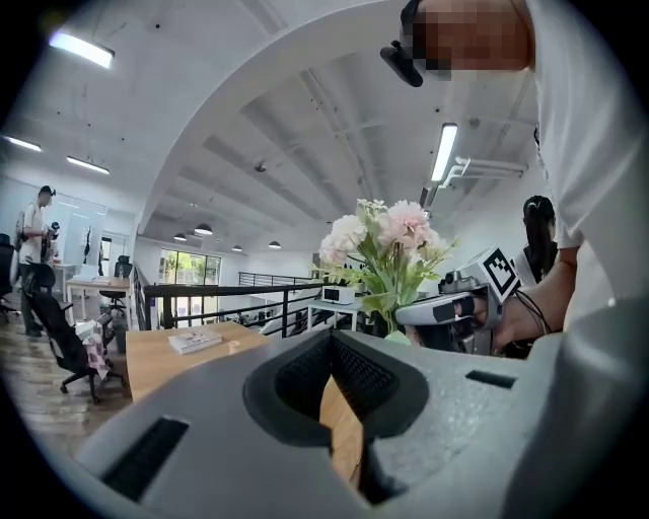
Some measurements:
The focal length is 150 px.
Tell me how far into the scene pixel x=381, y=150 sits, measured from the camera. around 2.38 meters
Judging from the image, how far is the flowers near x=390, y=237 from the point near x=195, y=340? around 0.99 meters
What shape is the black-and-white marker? The marker is square.
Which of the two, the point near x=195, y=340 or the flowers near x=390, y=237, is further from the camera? the point near x=195, y=340
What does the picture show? A wide-angle view past a grey gripper shows pale pink and white flowers, a wooden table, black railings, office chairs and a few people in a white-walled office.
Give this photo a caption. A fisheye view of a bright office with a bouquet on display and people at work.
